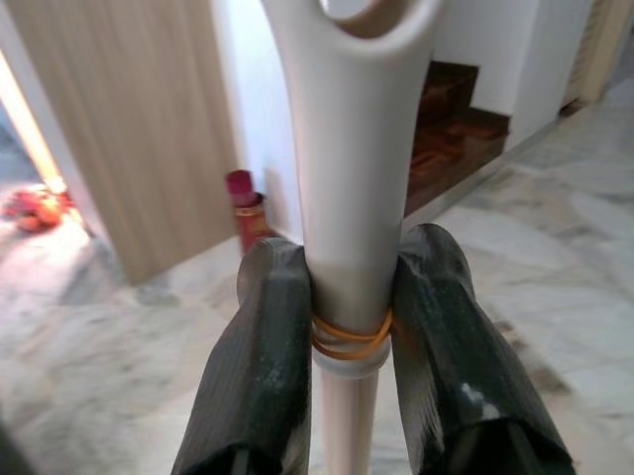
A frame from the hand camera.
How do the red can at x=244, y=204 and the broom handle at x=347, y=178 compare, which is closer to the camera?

the broom handle

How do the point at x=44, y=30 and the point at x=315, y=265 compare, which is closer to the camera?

the point at x=315, y=265

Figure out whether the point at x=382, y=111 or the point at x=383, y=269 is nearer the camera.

the point at x=382, y=111

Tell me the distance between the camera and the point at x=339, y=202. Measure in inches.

2.8 inches

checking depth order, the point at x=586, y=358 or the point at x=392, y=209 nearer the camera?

the point at x=392, y=209

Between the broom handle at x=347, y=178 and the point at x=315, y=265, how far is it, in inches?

0.9 inches

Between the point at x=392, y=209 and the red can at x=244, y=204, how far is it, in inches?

42.7 inches

